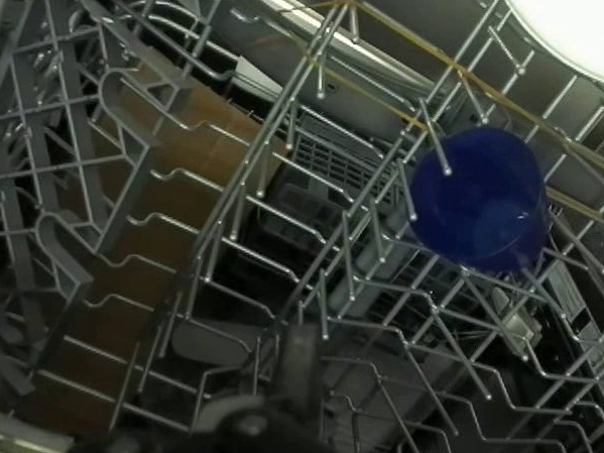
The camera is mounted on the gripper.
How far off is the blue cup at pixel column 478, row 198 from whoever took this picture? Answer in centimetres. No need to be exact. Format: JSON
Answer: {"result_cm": 40}
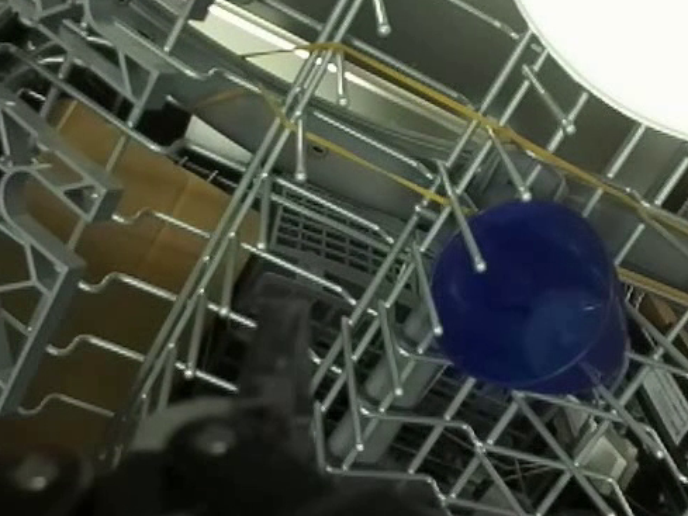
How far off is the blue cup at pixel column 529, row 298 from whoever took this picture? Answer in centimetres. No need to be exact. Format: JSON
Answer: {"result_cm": 41}
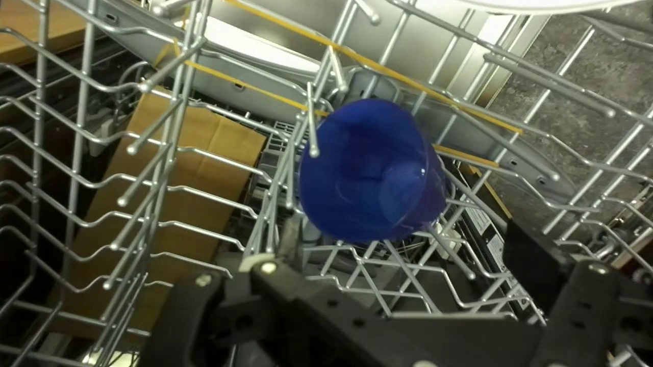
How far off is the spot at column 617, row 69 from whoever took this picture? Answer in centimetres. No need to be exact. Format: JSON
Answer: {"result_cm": 87}
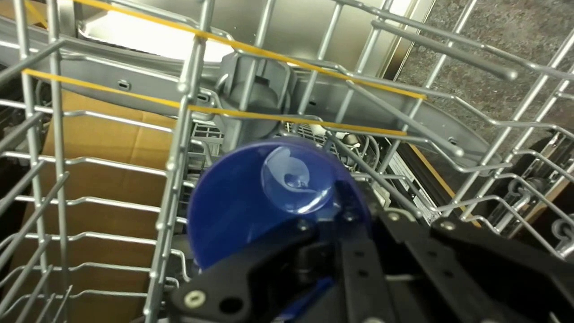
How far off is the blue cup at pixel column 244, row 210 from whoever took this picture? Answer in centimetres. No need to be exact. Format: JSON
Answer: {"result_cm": 17}
